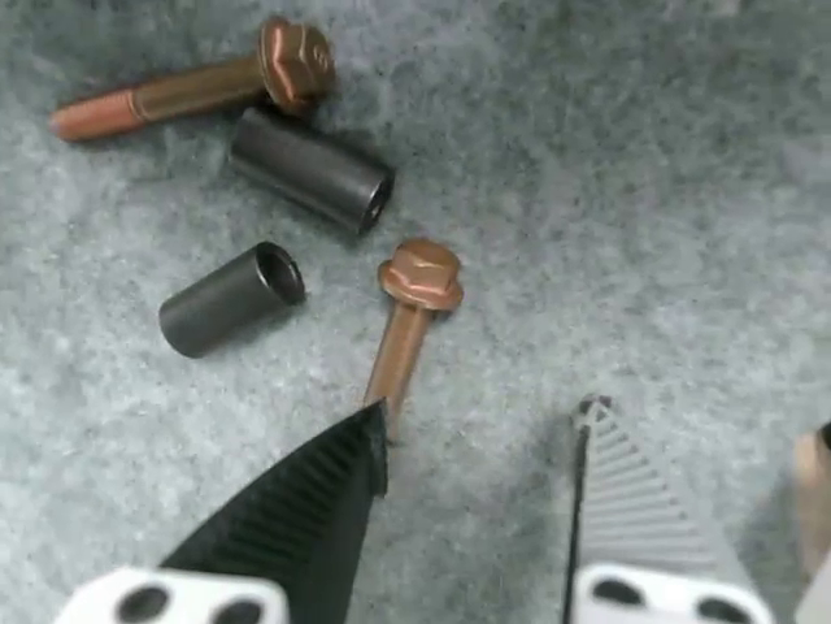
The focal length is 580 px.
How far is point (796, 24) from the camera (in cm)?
10.7
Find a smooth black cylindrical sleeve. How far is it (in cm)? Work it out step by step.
Position in the image: (257, 285)
Opposite edges: (214, 271), (244, 327)
Size in pixels = sqrt((244 - 214)^2 + (327 - 271)^2) = 64 px
True size: about 1.6 cm
Depth = focal length * true size / size in pixels = 580 * 1.6 / 64 = 14.5 cm
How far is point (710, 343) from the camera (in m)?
0.13
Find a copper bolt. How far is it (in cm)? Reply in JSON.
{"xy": [290, 68], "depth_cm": 11.8}
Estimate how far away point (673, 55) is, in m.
0.11
